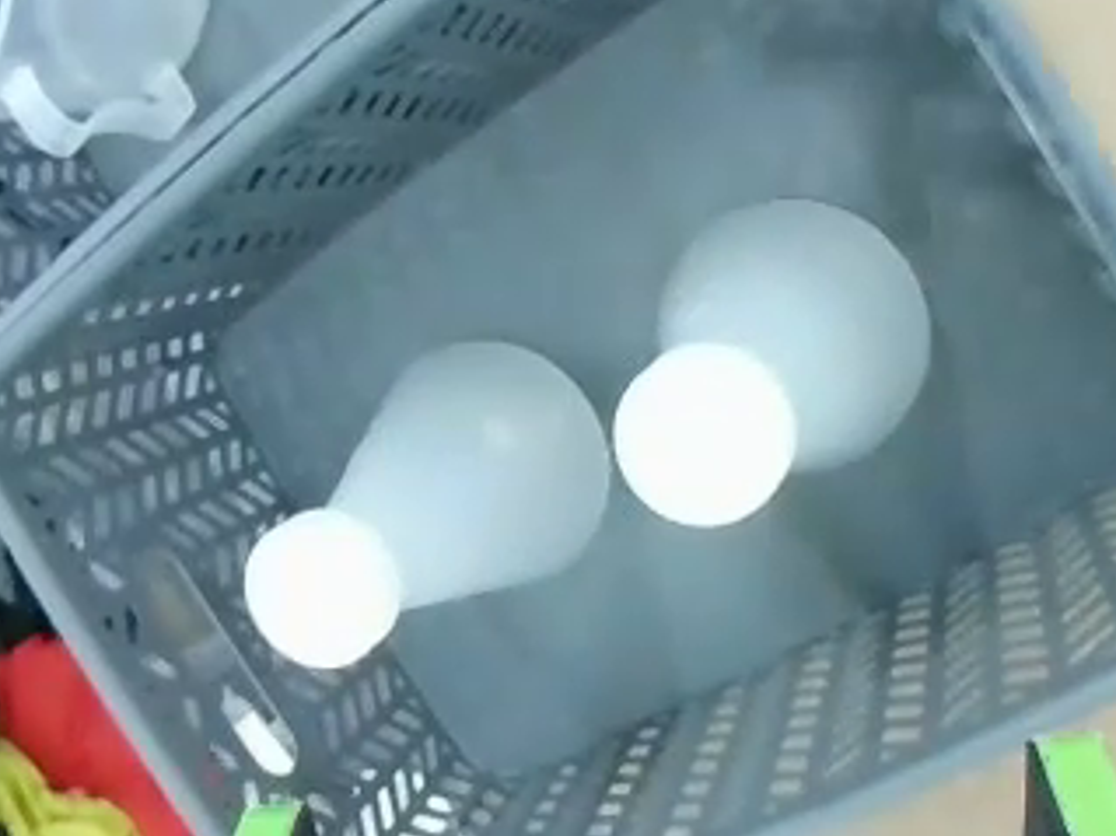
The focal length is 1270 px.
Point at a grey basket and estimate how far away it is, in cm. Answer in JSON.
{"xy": [729, 12], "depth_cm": 37.6}
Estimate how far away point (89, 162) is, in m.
0.460
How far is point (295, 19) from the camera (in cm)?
42.0
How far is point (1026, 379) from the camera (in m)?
0.374
